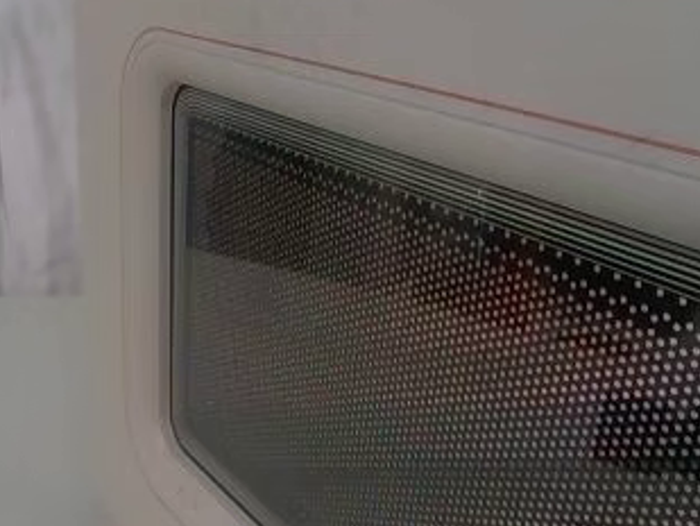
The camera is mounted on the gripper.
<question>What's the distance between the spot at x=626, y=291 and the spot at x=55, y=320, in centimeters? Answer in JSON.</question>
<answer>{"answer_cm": 47.8}</answer>
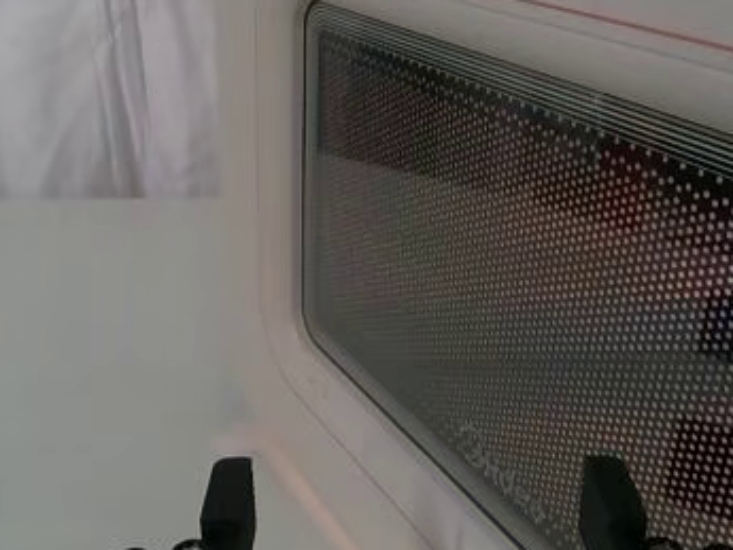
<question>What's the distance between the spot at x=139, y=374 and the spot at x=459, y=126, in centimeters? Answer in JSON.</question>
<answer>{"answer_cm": 27.0}</answer>
